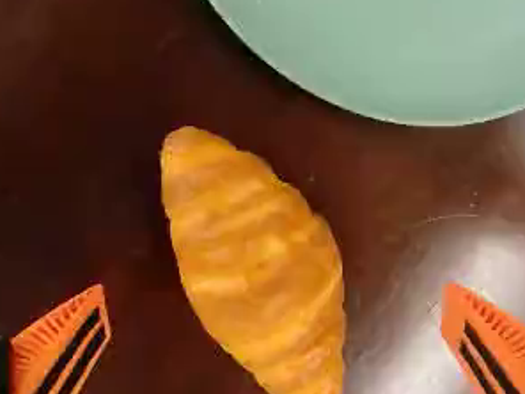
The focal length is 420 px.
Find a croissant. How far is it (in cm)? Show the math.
Location: (259, 258)
Edges: (192, 303), (330, 234)
Span in the image = sqrt((330 - 192)^2 + (303 - 234)^2) = 154 px
Real span ≈ 6.3 cm
Distance from the camera = focal length * real span / span in the image = 420 * 6.3 / 154 = 17.2 cm
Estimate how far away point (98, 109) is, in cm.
19.2
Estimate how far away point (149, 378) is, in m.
0.20
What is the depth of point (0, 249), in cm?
19.0
